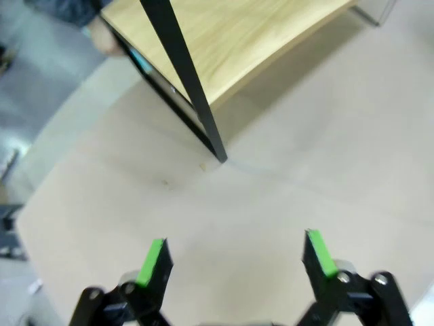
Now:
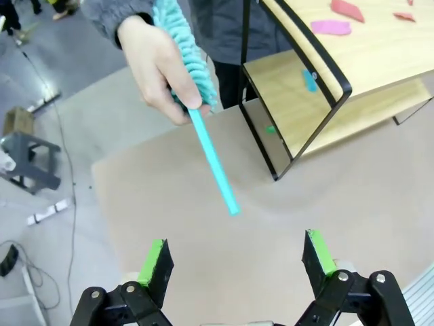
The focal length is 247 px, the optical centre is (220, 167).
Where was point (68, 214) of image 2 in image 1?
hidden
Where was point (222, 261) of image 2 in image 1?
[184, 303]
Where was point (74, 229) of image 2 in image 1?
hidden
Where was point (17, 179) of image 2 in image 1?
[5, 252]
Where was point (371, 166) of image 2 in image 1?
[362, 89]
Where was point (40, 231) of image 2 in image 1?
[45, 294]
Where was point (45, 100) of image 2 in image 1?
[8, 164]
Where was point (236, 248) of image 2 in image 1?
[197, 282]
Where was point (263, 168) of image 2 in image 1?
[197, 150]
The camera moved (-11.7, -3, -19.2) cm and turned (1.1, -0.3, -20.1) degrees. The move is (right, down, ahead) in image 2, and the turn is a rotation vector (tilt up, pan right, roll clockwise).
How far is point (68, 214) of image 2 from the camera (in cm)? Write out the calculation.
Match in image 1: hidden, so can't triangulate
Depth ≈ 143.3 cm
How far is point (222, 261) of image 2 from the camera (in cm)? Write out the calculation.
Match in image 1: (184, 303)
Lens distortion: too large to triangulate
Depth ≈ 49.6 cm
